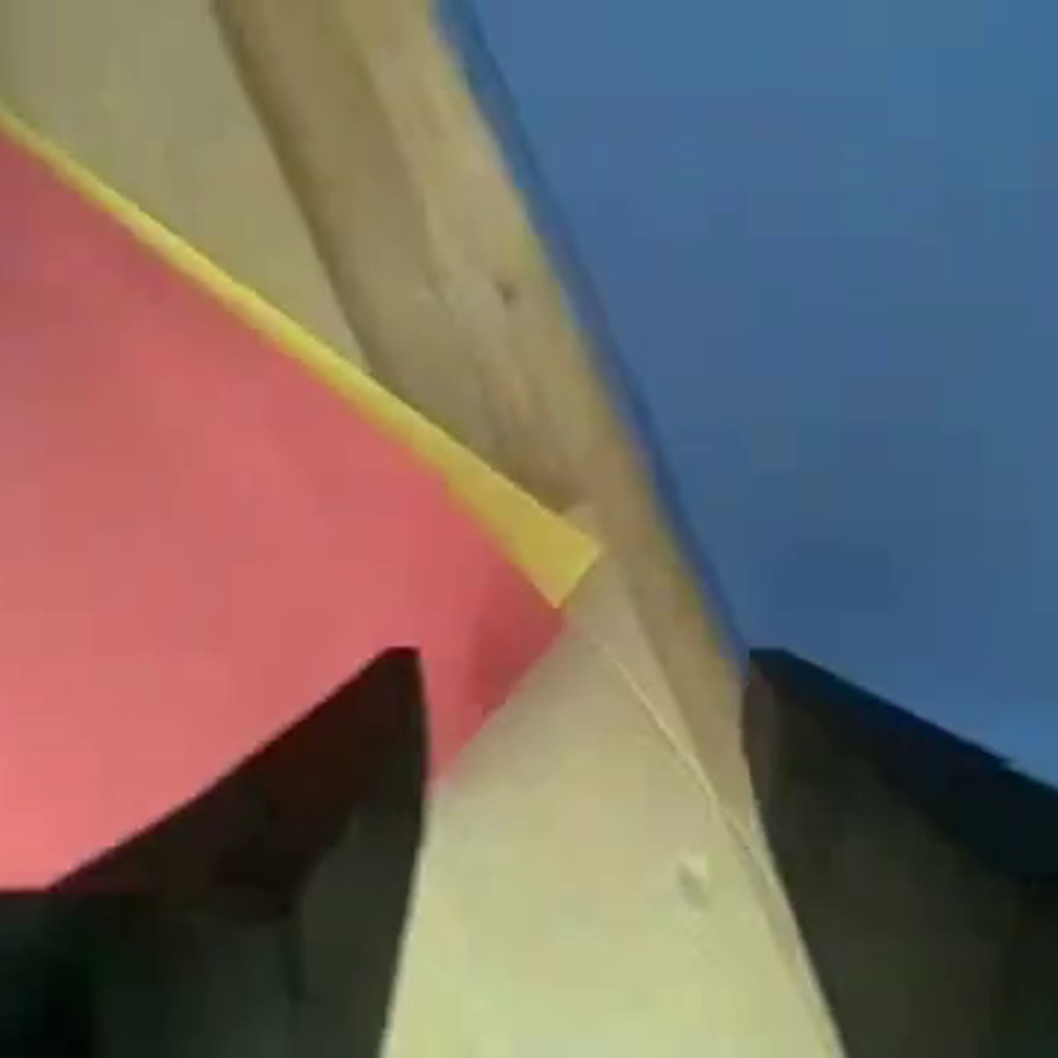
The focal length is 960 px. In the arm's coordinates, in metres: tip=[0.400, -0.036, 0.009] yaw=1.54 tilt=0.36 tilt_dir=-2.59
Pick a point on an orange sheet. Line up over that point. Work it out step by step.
Orange sheet: pixel (1, 545)
Spot straight below the gripper: (622, 666)
Offset right in the image ≈ -0.090 m
Offset up in the image ≈ 0.014 m
Image right, in the arm's axes = (cos(yaw), sin(yaw)) = (cos(1.54), sin(1.54)) = (0.031, 1.000)
Image up, in the arm's axes = (-sin(yaw), cos(yaw)) = (-1.000, 0.031)
Move = offset right · image right + offset up · image up = -0.090 · (0.031, 1.000) + 0.014 · (-1.000, 0.031) = (-0.017, -0.090) m
Target = tip + move = (0.400, -0.036) + (-0.017, -0.090) = (0.383, -0.126) m
Distance to move = √((-0.017)² + (-0.090)²) = 0.092 m
Lined up already (within 0.02 m)? 0.092 ≥ 0.02, so no
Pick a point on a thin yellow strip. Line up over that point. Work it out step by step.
Thin yellow strip: pixel (551, 548)
Spot straight below the gripper: (622, 666)
Offset right in the image ≈ -0.009 m
Offset up in the image ≈ 0.015 m
Image right, in the arm's axes = (cos(yaw), sin(yaw)) = (cos(1.54), sin(1.54)) = (0.031, 1.000)
Image up, in the arm's axes = (-sin(yaw), cos(yaw)) = (-1.000, 0.031)
Move = offset right · image right + offset up · image up = -0.009 · (0.031, 1.000) + 0.015 · (-1.000, 0.031) = (-0.015, -0.009) m
Target = tip + move = (0.400, -0.036) + (-0.015, -0.009) = (0.385, -0.045) m
Distance to move = √((-0.015)² + (-0.009)²) = 0.017 m
Lined up already (within 0.02 m)? 0.017 < 0.02, so yes
